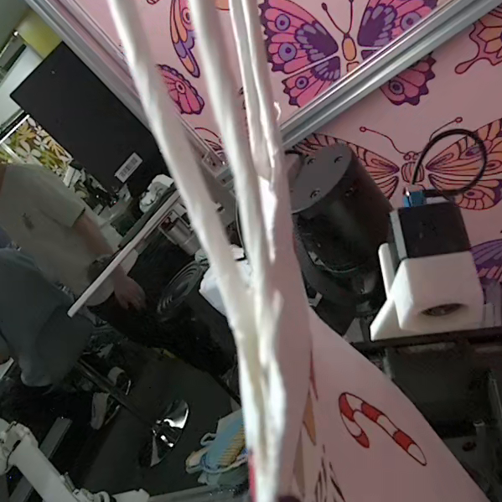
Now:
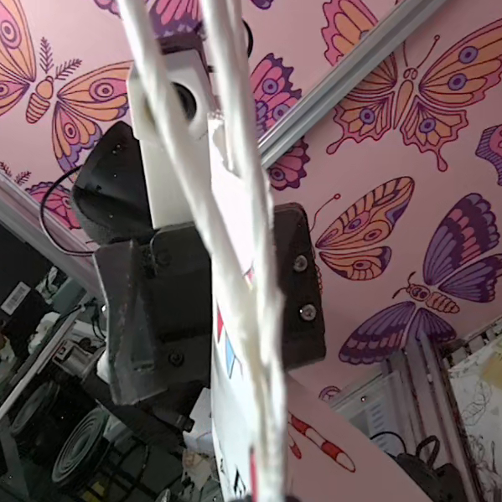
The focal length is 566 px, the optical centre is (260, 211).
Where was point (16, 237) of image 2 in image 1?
[131, 112]
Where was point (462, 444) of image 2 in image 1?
out of view
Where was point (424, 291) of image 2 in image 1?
out of view
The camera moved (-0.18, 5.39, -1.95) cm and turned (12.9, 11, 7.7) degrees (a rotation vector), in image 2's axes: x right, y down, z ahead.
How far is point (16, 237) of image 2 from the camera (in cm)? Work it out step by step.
Same point in image 1: (131, 112)
Lens distortion: small, but non-square pixels can throw off triangulation
Depth ≈ 93.8 cm
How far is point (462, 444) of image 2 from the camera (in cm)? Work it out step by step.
Same point in image 1: out of view, so can't triangulate
Depth ≈ 69.6 cm
